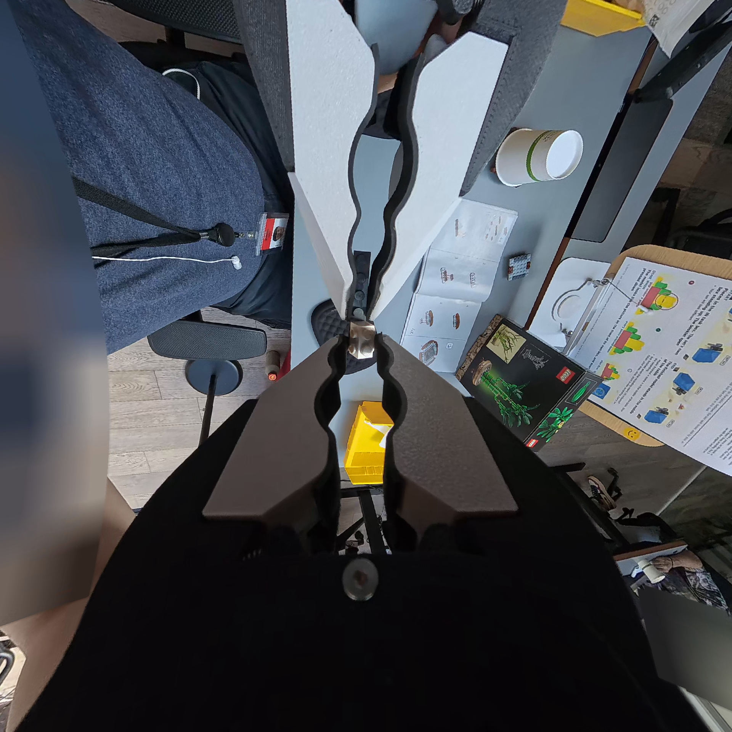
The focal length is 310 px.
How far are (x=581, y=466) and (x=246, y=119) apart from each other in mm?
3243

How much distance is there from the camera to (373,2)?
9.5 centimetres

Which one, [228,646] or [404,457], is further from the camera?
[404,457]

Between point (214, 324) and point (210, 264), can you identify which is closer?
point (210, 264)

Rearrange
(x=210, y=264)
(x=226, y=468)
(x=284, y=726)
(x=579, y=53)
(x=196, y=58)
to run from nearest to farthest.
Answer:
1. (x=284, y=726)
2. (x=226, y=468)
3. (x=210, y=264)
4. (x=579, y=53)
5. (x=196, y=58)

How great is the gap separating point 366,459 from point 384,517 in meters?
1.849

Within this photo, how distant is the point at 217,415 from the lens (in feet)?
5.231

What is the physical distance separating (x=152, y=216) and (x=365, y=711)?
1.435 ft

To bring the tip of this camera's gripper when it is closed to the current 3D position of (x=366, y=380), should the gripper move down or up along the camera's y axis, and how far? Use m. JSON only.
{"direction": "down", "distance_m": 0.049}

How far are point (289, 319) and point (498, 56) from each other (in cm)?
71.3

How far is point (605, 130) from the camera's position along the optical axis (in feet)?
1.901

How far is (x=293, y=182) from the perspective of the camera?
0.350ft

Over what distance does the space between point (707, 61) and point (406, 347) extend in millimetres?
688

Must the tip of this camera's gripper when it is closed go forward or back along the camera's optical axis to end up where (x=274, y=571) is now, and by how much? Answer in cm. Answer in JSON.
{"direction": "back", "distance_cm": 10.2}

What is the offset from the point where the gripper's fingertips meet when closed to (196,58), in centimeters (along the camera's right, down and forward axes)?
(-29.7, -52.9, 38.8)

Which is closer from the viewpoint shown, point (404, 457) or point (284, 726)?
point (284, 726)

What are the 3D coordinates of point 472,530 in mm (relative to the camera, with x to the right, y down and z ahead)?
(21, 33, 61)

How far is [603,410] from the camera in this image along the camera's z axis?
2.110ft

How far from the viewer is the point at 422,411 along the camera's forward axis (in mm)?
90

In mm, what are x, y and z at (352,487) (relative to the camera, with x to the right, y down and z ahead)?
(-95, 880, 2225)

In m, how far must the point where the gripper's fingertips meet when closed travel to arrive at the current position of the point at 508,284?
0.672

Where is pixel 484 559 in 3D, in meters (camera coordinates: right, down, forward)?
(0.021, 0.034, 0.053)

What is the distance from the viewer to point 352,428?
0.806 meters

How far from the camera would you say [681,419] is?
543 millimetres

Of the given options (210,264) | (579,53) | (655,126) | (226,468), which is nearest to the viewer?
(226,468)

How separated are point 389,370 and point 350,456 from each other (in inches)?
29.66

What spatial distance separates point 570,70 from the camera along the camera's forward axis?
0.519m
